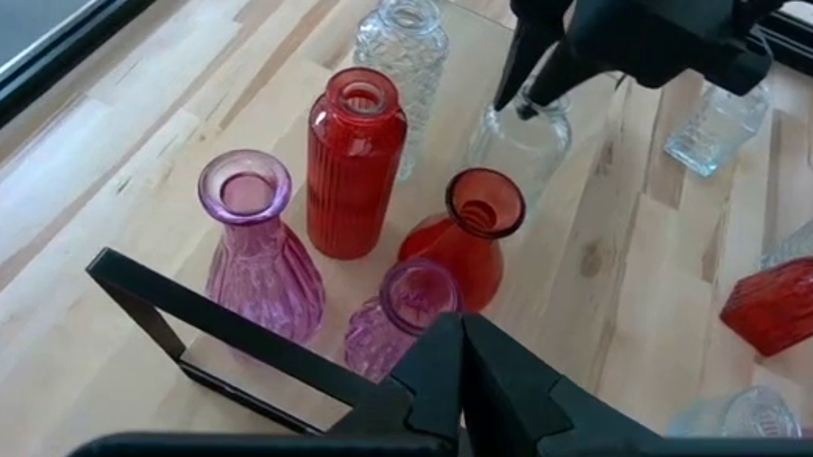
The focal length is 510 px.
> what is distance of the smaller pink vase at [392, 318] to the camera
21.4 cm or so.
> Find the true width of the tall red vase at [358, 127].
Close to 4.7 cm.
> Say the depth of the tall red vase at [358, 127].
24.0 cm.
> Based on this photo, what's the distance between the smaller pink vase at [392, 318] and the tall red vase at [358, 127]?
About 9.3 cm, straight-line.
